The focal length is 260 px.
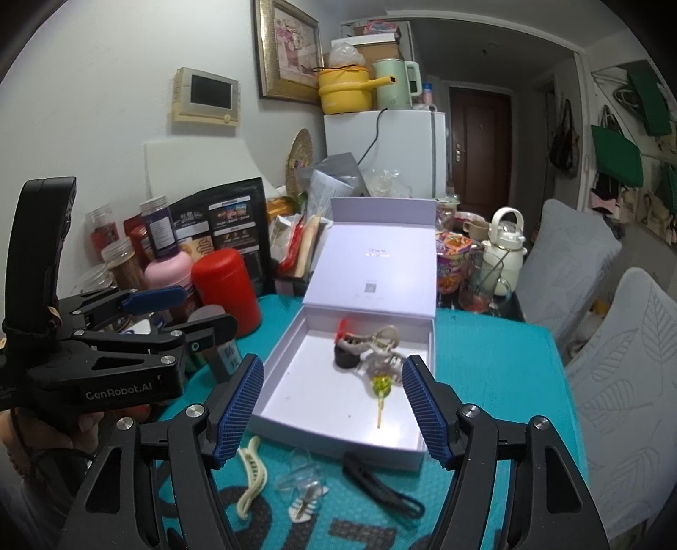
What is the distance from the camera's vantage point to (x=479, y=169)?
299.5 cm

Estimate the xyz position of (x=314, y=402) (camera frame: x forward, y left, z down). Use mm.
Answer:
(339, 25, 159)

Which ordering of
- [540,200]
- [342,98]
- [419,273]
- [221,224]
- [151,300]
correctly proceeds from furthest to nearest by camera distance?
[540,200]
[342,98]
[221,224]
[419,273]
[151,300]

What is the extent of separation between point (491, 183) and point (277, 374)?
3896mm

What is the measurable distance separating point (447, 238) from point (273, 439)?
0.531m

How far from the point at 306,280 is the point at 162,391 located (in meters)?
0.457

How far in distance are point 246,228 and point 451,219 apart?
0.645m

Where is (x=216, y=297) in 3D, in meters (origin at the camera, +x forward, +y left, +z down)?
(0.417, 0.200, 0.014)

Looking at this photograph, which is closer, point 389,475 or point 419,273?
point 389,475

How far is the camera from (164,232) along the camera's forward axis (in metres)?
0.395

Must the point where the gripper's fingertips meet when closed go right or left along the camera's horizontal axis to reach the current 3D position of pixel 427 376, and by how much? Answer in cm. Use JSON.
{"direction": "right", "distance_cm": 3.8}

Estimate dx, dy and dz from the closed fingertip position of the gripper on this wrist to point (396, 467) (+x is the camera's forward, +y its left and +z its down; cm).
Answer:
(11.2, -7.2, 16.8)

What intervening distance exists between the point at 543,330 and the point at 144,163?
0.875 meters

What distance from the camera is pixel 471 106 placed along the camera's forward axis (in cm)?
254.2

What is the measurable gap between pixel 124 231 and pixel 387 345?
533 millimetres

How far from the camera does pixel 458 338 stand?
408mm

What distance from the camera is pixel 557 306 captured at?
52.6 centimetres

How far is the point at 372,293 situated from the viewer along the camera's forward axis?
1.407 ft

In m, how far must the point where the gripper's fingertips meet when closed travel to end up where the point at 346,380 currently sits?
0.258

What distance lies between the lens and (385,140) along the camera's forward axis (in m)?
0.908

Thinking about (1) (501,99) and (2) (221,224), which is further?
(1) (501,99)

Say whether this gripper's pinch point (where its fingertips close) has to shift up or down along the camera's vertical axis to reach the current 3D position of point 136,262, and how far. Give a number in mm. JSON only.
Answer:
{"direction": "up", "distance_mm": 80}

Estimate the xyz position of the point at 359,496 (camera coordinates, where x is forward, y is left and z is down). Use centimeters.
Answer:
(21.9, -2.9, 22.8)

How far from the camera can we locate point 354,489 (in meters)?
0.227

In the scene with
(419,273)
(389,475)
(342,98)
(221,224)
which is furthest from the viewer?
(342,98)

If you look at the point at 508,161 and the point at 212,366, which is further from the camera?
the point at 508,161

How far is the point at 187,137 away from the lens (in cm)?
49.0
